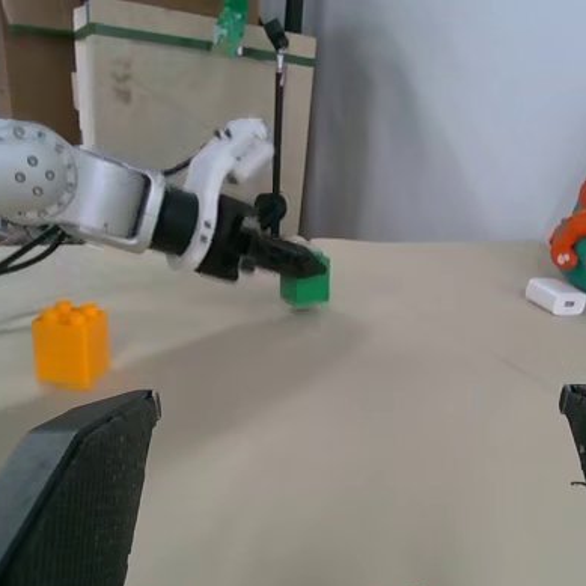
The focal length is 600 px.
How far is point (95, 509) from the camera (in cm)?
7.5
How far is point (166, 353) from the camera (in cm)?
40.7
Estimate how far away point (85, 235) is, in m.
0.377
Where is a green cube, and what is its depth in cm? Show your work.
Position in the image: (300, 293)
Opposite edges: (280, 279), (329, 279)
Size in pixels = 329 - 280 = 49 px
Real size: about 4.1 cm
Distance = focal length * real size / size in pixels = 600 * 4.1 / 49 = 50.2 cm
